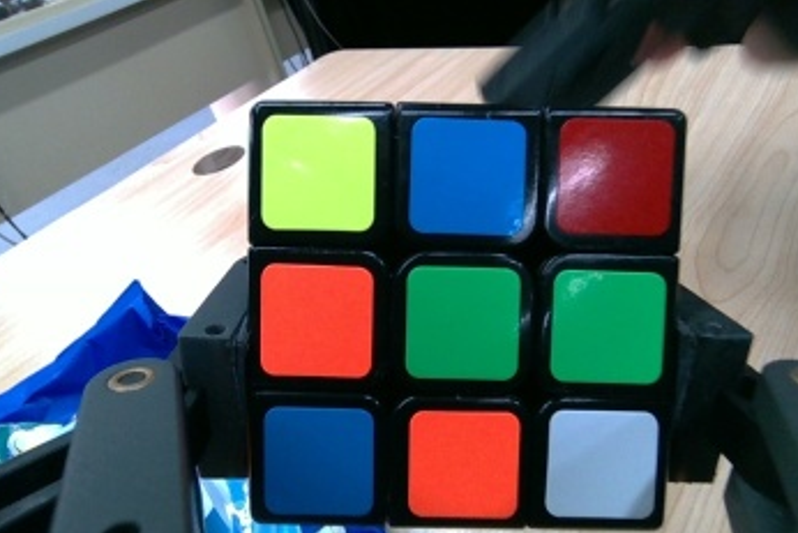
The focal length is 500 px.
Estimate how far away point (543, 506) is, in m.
0.073
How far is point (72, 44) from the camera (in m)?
1.333
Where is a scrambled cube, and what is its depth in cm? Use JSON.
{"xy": [462, 310], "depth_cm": 7.1}
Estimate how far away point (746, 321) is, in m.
0.193
